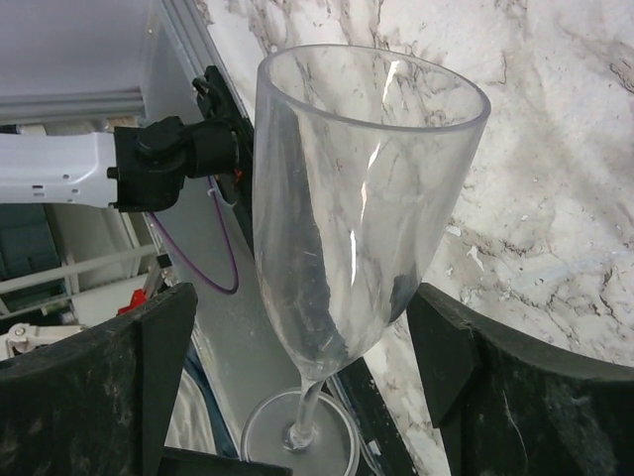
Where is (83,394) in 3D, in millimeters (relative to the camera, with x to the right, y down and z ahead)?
(-46, 30, 76)

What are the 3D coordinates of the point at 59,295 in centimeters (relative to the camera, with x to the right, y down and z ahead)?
(-124.0, 26.4, 184.8)

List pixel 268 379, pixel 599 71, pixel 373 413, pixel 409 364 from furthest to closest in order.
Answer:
pixel 268 379
pixel 373 413
pixel 409 364
pixel 599 71

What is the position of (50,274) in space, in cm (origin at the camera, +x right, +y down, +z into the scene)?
(-120.4, 15.3, 172.7)

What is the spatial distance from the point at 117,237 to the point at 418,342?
2.171 meters

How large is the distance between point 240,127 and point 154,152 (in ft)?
0.364

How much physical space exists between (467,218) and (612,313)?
0.318 feet

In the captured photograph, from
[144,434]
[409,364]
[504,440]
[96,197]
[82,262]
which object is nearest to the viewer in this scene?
[504,440]

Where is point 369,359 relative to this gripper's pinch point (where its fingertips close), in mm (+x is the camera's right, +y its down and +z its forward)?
(57, 101, 240)

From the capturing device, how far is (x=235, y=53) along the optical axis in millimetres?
435

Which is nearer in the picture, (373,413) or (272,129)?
(272,129)

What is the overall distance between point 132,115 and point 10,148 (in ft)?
1.385

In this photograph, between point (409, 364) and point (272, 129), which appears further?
point (409, 364)

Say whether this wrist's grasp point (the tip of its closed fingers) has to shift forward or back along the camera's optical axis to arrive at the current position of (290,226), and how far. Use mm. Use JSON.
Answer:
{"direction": "back", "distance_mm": 49}

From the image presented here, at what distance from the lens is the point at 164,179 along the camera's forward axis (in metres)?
0.396

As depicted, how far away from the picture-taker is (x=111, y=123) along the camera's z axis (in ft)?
2.367

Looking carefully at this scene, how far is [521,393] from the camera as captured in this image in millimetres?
69

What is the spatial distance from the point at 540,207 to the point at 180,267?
718 mm

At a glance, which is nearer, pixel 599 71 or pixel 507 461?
pixel 507 461

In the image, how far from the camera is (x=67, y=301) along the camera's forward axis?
1.853 metres

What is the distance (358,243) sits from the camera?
3.88 inches

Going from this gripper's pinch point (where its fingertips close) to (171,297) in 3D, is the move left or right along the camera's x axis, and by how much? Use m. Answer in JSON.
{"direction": "left", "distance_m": 0.040}

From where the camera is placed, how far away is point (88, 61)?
616 mm

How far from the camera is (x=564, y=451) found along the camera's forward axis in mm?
61

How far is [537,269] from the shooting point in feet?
0.767

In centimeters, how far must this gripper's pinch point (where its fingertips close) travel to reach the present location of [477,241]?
16.0

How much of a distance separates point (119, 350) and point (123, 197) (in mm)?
346
